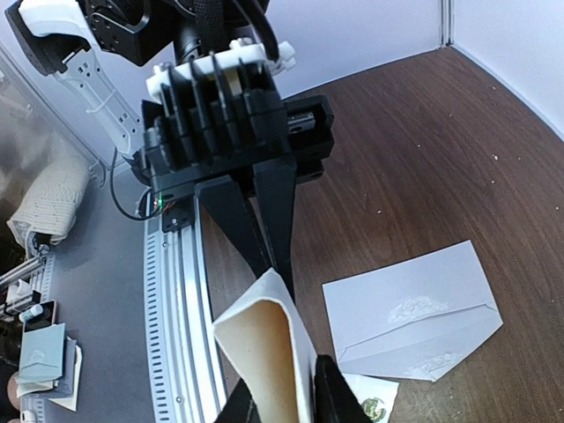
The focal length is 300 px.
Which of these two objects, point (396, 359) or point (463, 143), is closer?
point (396, 359)

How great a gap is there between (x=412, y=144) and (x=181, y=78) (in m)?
0.449

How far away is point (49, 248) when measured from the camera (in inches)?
23.95

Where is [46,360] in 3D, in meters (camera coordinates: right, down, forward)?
(-0.496, 0.312, 0.422)

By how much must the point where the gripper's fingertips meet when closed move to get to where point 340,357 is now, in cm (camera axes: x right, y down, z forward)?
(6.6, 13.0, 24.6)

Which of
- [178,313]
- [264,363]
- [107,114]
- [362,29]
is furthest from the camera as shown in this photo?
[362,29]

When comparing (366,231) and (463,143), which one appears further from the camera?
(463,143)

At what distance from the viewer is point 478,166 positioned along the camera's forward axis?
422mm

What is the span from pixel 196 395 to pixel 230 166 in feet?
1.215

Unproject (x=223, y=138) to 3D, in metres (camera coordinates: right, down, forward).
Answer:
(-0.029, -0.032, 0.133)

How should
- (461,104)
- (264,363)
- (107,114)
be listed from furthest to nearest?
(461,104) → (107,114) → (264,363)

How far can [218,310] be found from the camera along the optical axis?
1.383 ft

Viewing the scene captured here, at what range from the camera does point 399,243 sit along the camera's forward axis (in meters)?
0.398

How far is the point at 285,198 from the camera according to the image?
13.8cm

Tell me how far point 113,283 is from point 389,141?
0.586 meters

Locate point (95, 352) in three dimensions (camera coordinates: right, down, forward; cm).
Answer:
(-35.2, 26.4, 43.0)

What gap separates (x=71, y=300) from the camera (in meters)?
0.516

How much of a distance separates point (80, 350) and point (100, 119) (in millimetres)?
430

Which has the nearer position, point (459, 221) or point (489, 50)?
point (459, 221)

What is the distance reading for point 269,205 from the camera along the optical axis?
138mm

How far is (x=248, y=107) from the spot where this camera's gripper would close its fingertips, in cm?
11.0

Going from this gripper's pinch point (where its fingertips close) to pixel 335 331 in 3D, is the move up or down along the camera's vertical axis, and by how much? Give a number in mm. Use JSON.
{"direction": "down", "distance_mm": 102}

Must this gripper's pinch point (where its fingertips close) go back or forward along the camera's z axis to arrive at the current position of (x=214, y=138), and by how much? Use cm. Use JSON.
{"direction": "forward", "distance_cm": 3.9}

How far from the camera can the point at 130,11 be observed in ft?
0.479

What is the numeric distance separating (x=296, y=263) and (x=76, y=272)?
513mm

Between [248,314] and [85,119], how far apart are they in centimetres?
75.6

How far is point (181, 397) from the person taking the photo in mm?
355
